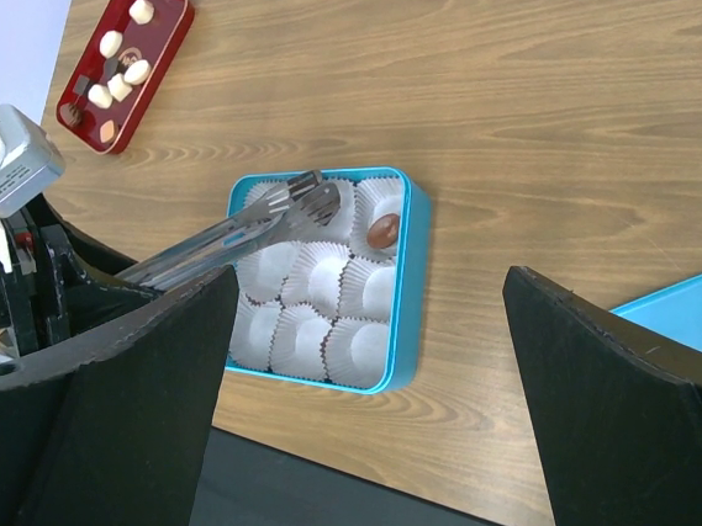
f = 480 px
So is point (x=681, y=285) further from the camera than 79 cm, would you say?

no

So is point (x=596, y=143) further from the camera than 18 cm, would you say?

yes

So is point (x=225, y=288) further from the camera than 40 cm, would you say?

no

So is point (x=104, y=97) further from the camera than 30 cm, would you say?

yes

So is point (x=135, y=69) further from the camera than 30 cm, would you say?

yes

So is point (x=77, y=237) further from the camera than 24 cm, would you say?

yes

